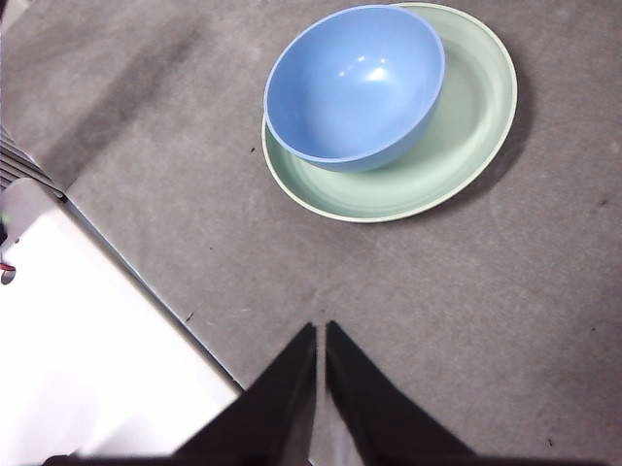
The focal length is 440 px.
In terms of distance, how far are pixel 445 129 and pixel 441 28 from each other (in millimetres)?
89

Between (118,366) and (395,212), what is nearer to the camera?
(395,212)

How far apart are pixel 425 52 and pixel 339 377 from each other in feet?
0.97

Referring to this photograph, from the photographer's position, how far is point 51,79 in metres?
0.54

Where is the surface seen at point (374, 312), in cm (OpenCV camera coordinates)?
(4.0, 5.7, 31.1)

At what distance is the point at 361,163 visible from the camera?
303 millimetres

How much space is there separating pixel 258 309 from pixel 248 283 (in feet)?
0.08

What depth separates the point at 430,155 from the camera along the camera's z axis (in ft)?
1.11

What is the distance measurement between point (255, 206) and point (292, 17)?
8.18 inches

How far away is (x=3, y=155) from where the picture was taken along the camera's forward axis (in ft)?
1.62

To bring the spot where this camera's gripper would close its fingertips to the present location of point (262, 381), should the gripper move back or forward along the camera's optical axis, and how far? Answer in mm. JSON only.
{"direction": "back", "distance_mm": 34}

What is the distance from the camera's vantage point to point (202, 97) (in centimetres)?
44.3

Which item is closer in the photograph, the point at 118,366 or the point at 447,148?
the point at 447,148

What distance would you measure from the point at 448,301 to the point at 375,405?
0.761 feet

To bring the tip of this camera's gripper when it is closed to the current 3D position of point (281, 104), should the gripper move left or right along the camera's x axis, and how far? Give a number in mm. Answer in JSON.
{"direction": "left", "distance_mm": 31}

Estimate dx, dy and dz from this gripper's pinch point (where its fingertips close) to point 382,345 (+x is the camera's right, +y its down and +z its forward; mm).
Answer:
(43, 48, 177)

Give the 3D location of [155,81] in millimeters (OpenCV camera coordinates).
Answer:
(-176, -163, 475)

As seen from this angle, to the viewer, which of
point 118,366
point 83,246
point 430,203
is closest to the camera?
point 430,203

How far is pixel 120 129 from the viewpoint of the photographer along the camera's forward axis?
18.30 inches

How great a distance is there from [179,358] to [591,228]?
0.31m

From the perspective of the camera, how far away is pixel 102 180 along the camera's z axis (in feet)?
1.46

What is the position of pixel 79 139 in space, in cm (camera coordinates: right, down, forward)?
(-26.1, -10.1, 48.1)

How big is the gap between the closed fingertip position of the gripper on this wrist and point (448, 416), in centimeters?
19.0

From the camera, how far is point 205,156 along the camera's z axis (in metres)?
0.41

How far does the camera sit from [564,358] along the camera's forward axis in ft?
0.87

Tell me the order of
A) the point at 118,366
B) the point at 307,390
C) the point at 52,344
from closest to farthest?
1. the point at 307,390
2. the point at 118,366
3. the point at 52,344

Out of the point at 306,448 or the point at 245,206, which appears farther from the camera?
the point at 245,206
